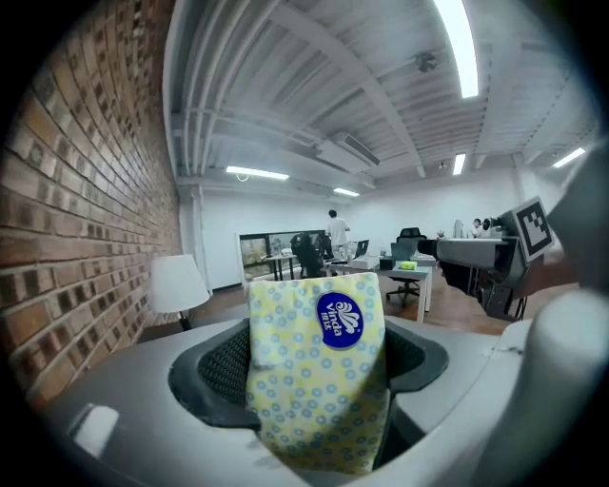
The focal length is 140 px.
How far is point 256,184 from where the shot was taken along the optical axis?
3062 mm

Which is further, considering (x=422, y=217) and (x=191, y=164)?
(x=422, y=217)

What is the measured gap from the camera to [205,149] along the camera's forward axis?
1572mm

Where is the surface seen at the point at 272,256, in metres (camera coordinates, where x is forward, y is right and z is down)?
(3.201, -0.809, 0.278)

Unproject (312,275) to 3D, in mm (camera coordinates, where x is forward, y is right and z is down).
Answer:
(2170, 66, 480)

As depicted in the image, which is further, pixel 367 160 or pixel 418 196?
pixel 418 196

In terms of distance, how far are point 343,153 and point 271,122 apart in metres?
1.373

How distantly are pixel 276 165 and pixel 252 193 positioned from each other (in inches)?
42.17

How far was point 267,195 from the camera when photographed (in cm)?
392.8

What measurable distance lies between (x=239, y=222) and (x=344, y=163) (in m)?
2.838

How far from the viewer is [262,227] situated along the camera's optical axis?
3.863m

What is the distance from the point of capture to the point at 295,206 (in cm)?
455.4

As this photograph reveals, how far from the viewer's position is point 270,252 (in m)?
4.136

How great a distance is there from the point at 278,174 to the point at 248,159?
2.907 feet

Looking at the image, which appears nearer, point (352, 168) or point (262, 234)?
point (352, 168)

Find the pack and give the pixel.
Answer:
[319, 372]

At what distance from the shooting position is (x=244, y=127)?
1684 mm

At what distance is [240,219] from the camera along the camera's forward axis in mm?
3447
